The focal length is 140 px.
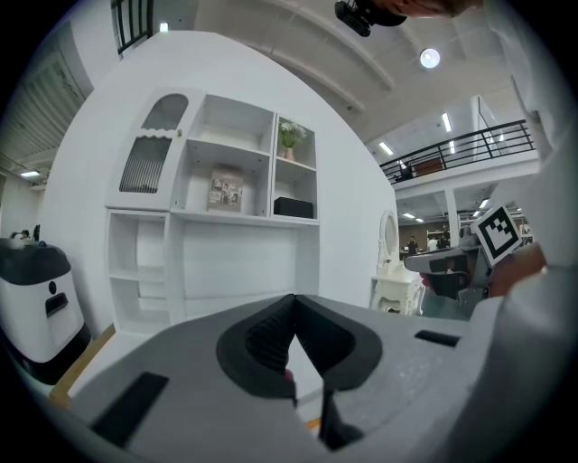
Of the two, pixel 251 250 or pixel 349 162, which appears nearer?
pixel 251 250

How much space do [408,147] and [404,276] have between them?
5404 mm

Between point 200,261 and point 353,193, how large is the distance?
136.1cm

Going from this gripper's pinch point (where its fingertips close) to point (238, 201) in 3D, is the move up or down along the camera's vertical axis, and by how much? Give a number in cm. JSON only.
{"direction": "up", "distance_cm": 20.2}

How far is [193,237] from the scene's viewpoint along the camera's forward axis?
0.63m

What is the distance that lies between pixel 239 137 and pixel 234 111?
0.18 meters

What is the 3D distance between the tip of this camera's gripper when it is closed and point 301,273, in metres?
0.78

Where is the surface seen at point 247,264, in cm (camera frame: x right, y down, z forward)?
(-25.0, 20.3, 76.0)

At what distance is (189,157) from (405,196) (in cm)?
455.8

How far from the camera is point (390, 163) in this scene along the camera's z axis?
3542 millimetres

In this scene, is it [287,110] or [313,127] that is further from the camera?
[313,127]

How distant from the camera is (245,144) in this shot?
78.4cm

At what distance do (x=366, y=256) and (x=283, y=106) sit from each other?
1.62m

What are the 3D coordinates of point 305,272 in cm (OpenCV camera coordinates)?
(9.0, 26.5, 81.6)

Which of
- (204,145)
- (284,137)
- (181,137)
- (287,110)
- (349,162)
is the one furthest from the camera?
(349,162)

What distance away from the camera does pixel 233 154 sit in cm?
57.9

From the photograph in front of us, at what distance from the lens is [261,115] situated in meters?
0.65

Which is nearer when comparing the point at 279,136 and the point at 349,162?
the point at 279,136

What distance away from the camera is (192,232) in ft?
2.06

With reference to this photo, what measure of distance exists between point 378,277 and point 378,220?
0.69 meters

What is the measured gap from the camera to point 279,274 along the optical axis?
0.85 meters

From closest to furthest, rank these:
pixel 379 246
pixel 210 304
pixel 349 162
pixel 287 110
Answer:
pixel 210 304, pixel 287 110, pixel 349 162, pixel 379 246

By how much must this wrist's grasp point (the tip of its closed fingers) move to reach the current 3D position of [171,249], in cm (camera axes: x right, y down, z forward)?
(-46.6, 2.2, 31.2)

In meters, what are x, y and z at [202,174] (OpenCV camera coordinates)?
(-0.494, -0.310, 0.657)

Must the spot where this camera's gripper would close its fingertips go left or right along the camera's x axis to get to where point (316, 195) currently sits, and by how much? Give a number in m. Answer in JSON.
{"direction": "right", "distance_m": 0.133}

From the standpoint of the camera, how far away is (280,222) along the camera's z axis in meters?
0.64

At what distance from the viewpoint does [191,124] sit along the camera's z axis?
1.390 ft
